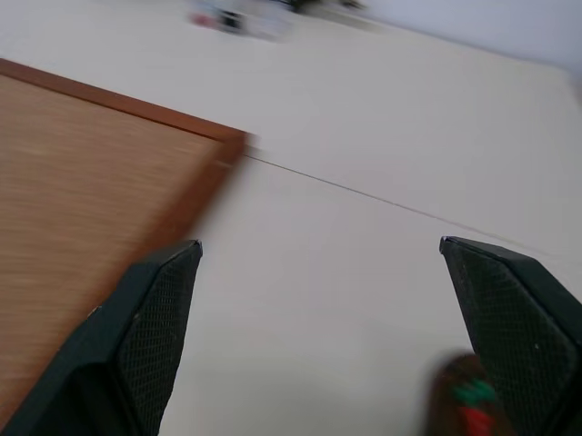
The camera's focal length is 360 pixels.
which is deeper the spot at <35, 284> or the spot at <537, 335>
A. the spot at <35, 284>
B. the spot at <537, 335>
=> A
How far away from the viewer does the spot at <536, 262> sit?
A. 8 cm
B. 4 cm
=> A
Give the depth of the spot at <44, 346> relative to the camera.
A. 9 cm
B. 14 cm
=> B
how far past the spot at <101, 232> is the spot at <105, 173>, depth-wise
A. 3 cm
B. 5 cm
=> A
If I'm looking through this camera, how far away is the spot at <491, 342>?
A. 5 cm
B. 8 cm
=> B
